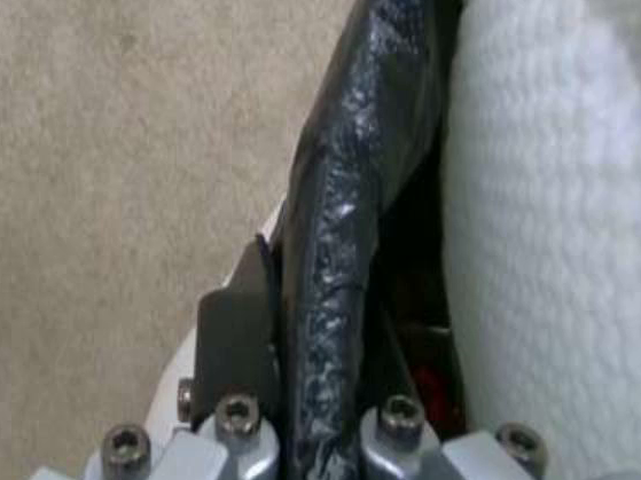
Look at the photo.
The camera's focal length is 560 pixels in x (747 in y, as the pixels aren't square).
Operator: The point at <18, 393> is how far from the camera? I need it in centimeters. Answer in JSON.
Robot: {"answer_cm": 42.0}
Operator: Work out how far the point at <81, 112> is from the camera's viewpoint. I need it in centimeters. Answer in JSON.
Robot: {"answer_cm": 52.3}
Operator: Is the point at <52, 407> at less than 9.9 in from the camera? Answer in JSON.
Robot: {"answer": false}
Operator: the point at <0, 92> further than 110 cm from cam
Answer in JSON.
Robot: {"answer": false}
